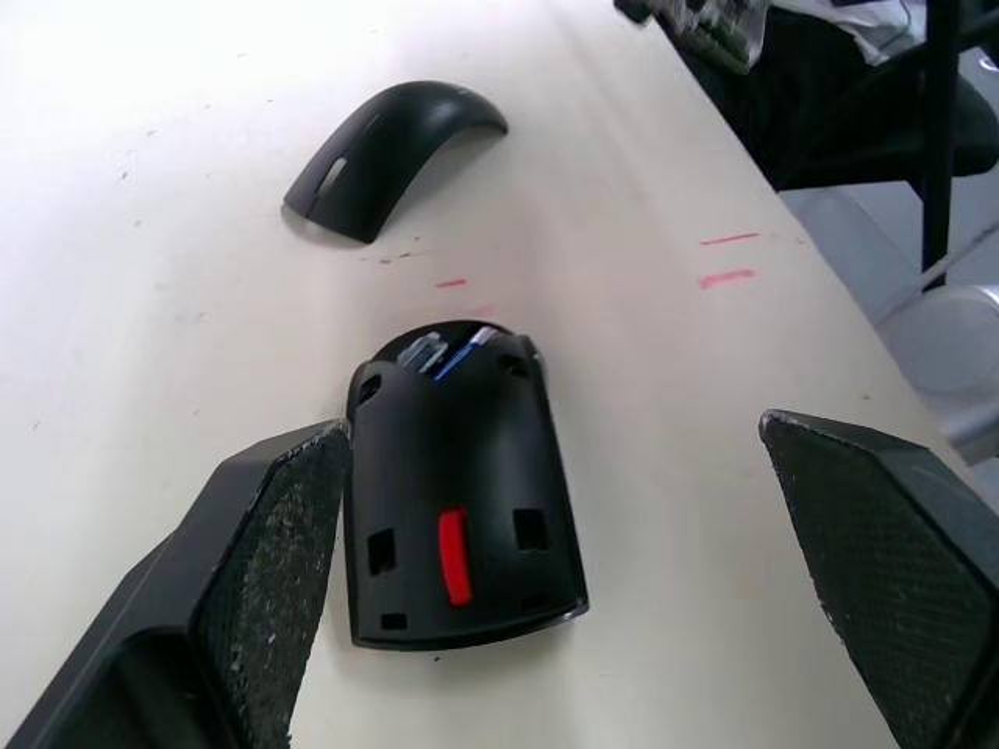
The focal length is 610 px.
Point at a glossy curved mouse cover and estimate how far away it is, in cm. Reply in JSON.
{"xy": [376, 152], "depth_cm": 25.3}
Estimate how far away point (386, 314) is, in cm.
22.4
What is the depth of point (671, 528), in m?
0.159
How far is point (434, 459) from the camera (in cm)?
15.5
